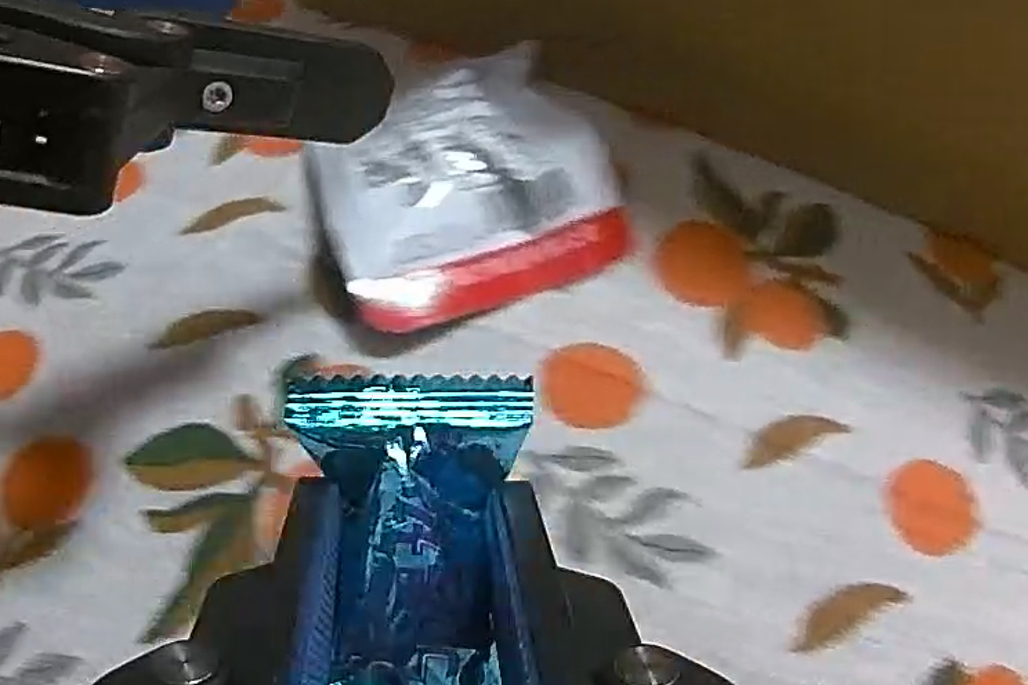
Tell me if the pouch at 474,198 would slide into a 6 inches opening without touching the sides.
Yes.
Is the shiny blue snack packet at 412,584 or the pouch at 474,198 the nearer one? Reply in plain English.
That would be the shiny blue snack packet.
